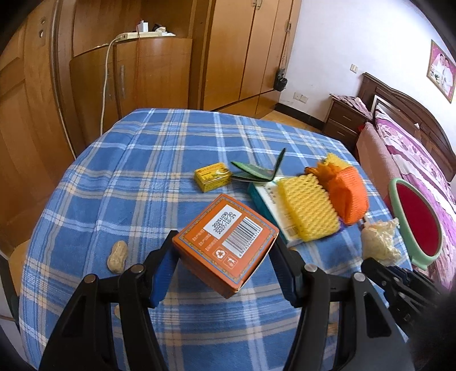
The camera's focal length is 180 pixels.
Side to side, the width of the yellow box at pixel column 216, row 175 is about 3 cm.
The distance from the camera to the orange box at pixel column 228, row 240 is 9 cm.
The span of the yellow box at pixel column 216, row 175 along its longest direction is 4 cm.
